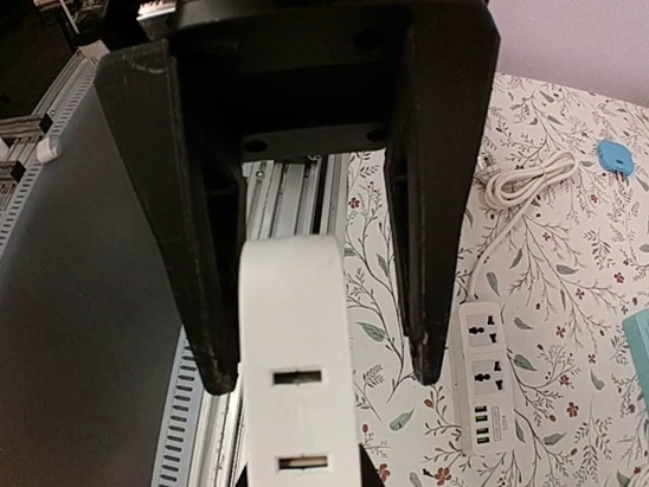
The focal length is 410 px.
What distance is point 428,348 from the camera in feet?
0.274

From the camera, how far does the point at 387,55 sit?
0.088 m

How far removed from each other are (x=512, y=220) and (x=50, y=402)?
612 mm

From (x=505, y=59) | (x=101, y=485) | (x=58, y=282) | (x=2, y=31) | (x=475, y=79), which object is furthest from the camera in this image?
(x=2, y=31)

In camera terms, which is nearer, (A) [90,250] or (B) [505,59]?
(A) [90,250]

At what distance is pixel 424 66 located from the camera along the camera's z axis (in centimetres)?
7.3

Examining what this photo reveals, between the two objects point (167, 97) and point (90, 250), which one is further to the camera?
point (90, 250)

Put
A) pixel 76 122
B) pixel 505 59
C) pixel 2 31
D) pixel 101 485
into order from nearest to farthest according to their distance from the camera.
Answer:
pixel 101 485
pixel 76 122
pixel 505 59
pixel 2 31

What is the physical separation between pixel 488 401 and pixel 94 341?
0.440 metres

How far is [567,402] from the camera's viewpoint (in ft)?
1.229

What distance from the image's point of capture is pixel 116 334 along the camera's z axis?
1.376 ft

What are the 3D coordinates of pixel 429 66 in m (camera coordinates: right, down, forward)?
(0.021, -0.035, 0.073)

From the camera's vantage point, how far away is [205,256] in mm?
83

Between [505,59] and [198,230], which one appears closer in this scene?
[198,230]

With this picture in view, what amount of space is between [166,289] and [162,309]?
0.025m

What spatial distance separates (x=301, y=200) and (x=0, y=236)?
47.8 centimetres

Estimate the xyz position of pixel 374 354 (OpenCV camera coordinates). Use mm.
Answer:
(53, 116, 410)

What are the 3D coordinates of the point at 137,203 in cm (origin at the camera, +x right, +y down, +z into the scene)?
(-25.4, -5.6, 51.0)

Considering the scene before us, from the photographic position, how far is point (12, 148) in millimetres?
585

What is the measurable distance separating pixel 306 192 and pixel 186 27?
438 mm

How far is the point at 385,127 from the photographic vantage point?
12.3cm

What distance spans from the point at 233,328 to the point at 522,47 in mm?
776

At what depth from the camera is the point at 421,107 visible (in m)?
0.074
